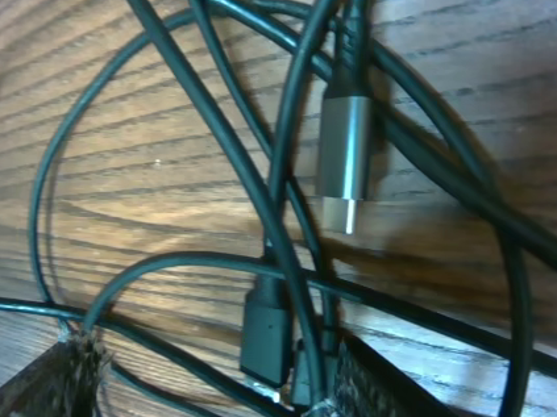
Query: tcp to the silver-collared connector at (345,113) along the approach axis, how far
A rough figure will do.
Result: 2 centimeters
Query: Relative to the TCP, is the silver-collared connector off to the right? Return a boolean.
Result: True
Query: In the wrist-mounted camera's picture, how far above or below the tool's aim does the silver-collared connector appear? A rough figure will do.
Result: 5 centimeters up
